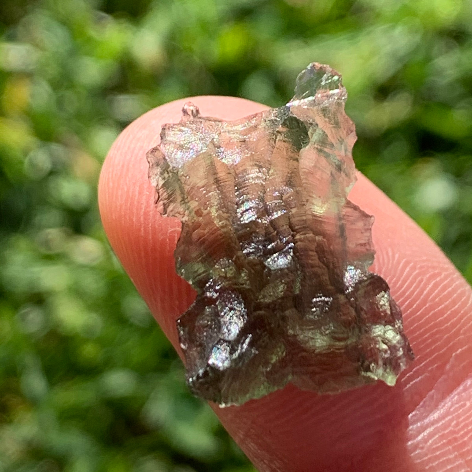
Judging from the image, how far is the point at column 197, row 279 from the green glass specimen at pixel column 277, row 249? A rough figure will do. Roughly 6 mm.
What is the direct line distance between the point at column 317, row 372 and the point at column 246, row 316? A rough figure will do. It's about 6 mm.
From this vantage point, how far off is the point at column 382, row 369? A rough figure will do. Its depth is about 63 mm.
Judge whether the green glass specimen at pixel column 277, row 249 lies more than 30 mm away from the camera. Return a boolean. true
What's the depth of the point at column 197, row 279 in this frame? A rough figure will do. It's about 64 mm away.
